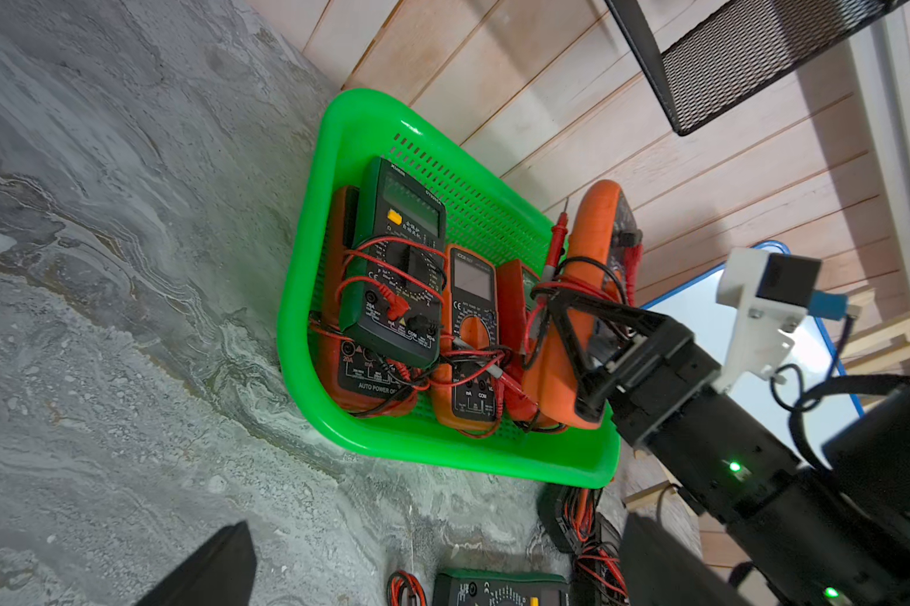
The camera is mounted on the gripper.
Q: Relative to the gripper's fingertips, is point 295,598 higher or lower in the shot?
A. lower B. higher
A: A
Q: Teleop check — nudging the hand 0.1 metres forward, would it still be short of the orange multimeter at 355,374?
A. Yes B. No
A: A
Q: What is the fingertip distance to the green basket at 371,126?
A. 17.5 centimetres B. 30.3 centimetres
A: B
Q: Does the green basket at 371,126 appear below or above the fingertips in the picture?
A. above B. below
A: A
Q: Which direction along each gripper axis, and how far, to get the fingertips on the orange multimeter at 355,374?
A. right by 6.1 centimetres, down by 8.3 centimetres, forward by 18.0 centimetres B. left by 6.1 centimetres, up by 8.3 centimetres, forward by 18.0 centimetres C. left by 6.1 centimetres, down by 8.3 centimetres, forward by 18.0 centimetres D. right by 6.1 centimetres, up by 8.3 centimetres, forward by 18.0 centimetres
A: C
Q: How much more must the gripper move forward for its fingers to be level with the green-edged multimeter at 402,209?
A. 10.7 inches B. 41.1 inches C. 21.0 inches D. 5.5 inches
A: A
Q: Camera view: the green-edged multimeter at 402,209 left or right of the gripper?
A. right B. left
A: B
